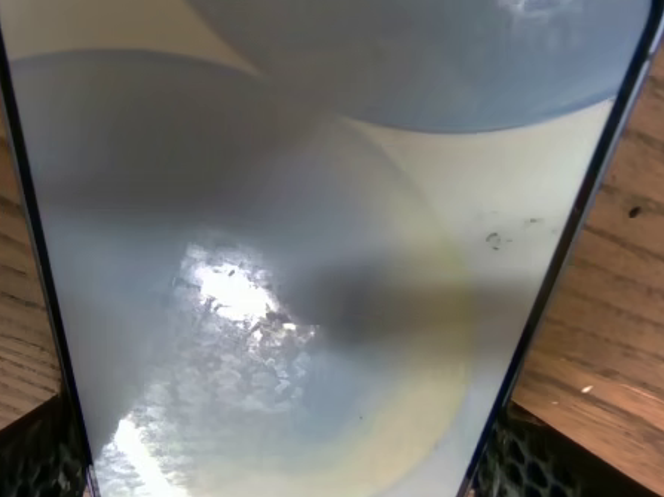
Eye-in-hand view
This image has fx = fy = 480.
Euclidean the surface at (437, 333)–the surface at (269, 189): 4 centimetres
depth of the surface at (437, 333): 8 centimetres
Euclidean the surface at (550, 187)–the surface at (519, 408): 4 centimetres
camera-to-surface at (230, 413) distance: 9 centimetres
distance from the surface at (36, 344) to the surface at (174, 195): 4 centimetres
